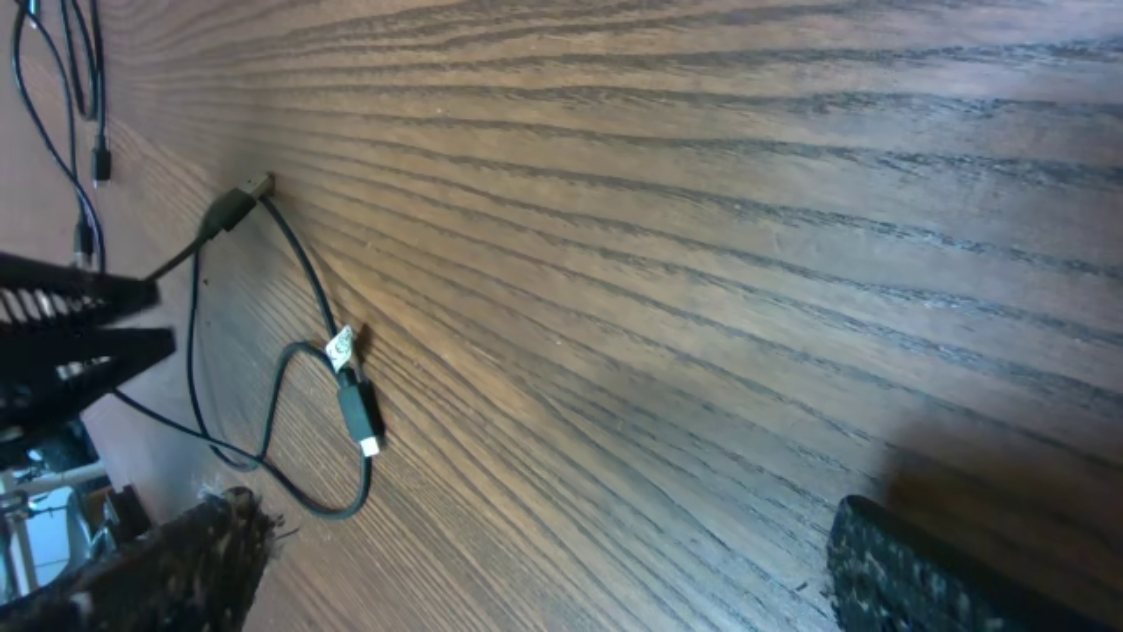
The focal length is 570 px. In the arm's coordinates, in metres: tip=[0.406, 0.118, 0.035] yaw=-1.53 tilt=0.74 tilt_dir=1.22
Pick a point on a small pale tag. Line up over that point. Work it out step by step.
Small pale tag: at (337, 348)
Spot straight below the gripper: (683, 443)
Error right in the image: about -0.141 m
Error up in the image: about 0.001 m
Image right, in the arm's axes = (cos(yaw), sin(yaw)) = (cos(-1.53), sin(-1.53)) = (0.041, -0.999)
Image up, in the arm's axes = (-sin(yaw), cos(yaw)) = (0.999, 0.041)
Move = error right * image right + error up * image up = -0.141 * (0.041, -0.999) + 0.001 * (0.999, 0.041) = (-0.005, 0.141) m
Goal = tip + move = (0.406, 0.118) + (-0.005, 0.141) = (0.401, 0.259) m
Distance to move = sqrt((-0.005)^2 + 0.141^2) = 0.141 m
Lined up before moving (within 0.02 m)? 0.141 >= 0.02, so no
